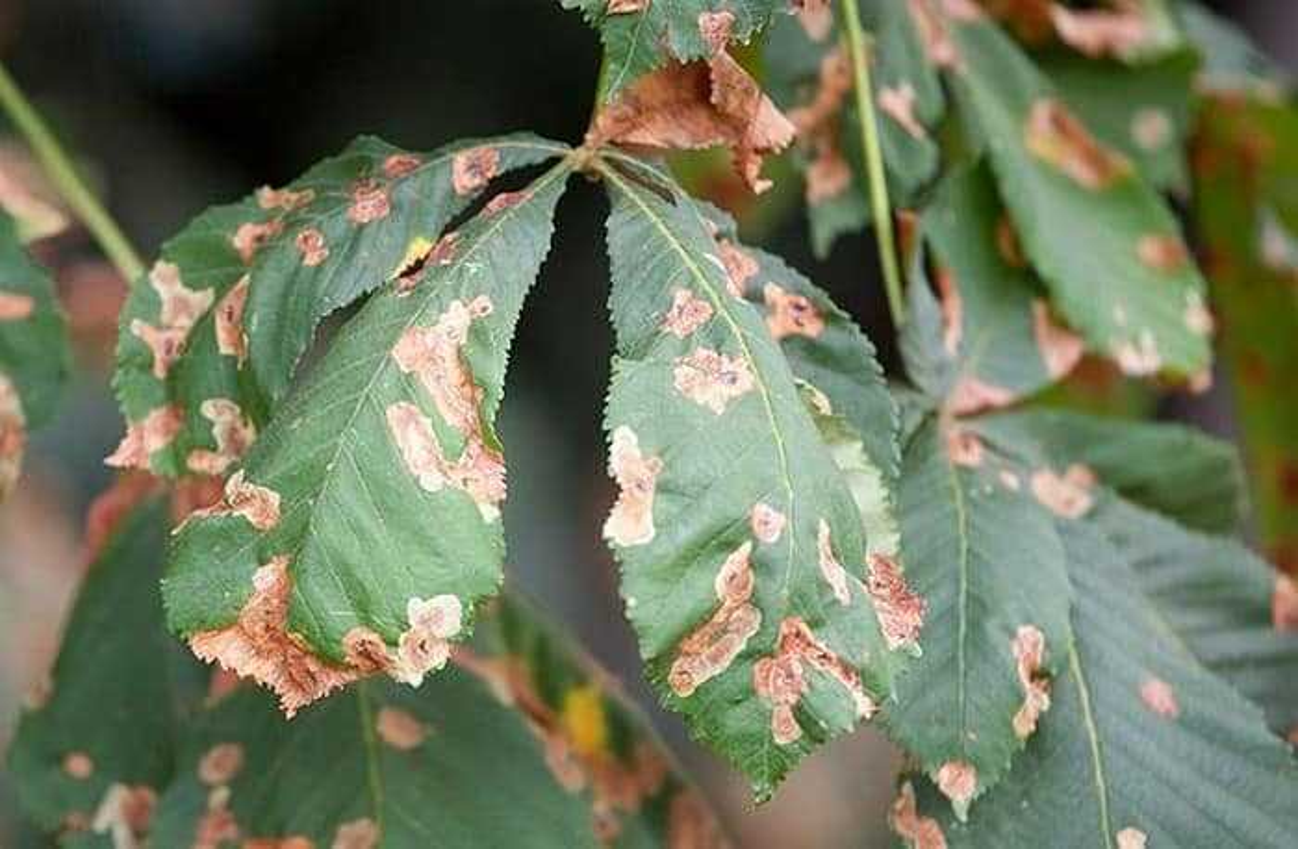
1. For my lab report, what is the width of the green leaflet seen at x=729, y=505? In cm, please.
About 5.3 centimetres.
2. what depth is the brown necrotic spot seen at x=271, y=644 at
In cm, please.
About 60.3 centimetres.
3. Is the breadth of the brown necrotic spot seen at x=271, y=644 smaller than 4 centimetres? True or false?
True.
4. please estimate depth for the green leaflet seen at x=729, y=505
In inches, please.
About 23.4 inches.
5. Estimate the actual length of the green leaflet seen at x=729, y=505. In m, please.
About 0.137 metres.
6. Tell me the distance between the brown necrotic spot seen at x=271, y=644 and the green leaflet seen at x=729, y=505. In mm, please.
About 107 millimetres.
